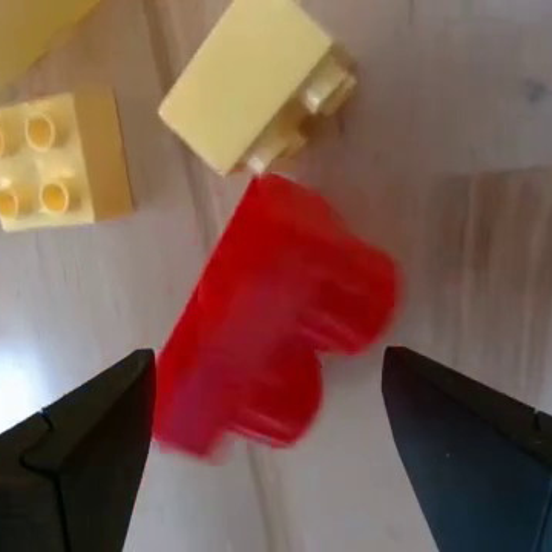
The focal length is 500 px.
**Question:** If the arm carries something sideways from the pale yellow studded plastic block at (49, 144) to the red block at (292, 299), which direction does it move across the picture, left or right?
**Answer:** right

**Question:** From the wrist camera's view, which side of the pale yellow studded plastic block at (49, 144) faces toward the gripper: right or left?
**Answer:** right

**Question:** Scanning upward from the bottom edge of the image, which of the red block at (292, 299) or the pale yellow studded plastic block at (49, 144) do you hit first?
**Answer:** the red block

